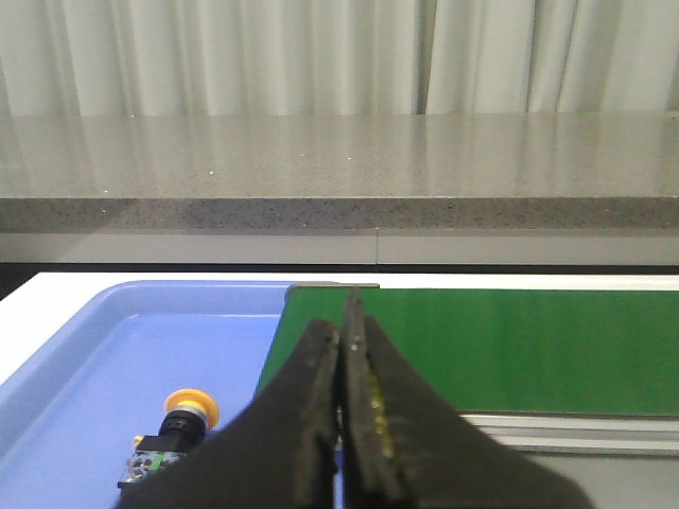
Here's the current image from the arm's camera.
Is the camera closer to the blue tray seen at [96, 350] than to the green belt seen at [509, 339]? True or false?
False
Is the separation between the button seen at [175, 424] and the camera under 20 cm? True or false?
False
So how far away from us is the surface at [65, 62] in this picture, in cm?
109.2 cm
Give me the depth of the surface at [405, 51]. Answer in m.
1.066 m
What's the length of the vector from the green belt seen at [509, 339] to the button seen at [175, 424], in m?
0.233 m
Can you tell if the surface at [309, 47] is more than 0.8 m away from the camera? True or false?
True
